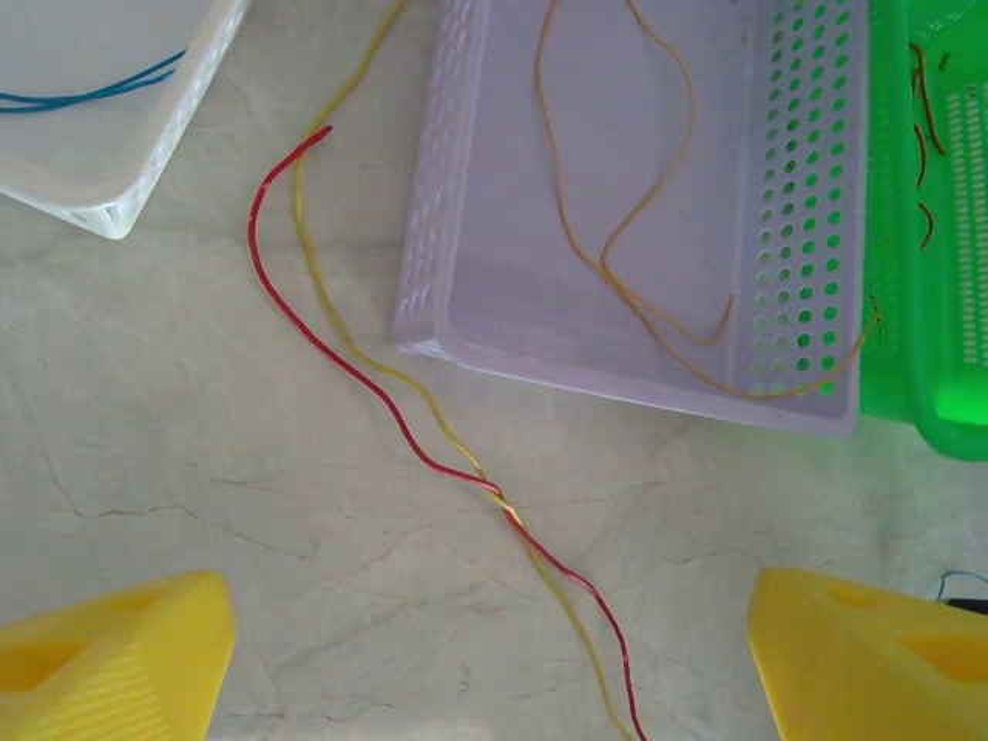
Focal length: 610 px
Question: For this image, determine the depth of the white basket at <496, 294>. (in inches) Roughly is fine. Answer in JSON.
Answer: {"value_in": 13}

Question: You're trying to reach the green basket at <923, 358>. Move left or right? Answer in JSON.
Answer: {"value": "right"}

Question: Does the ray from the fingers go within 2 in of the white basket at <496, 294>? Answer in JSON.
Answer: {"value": true}

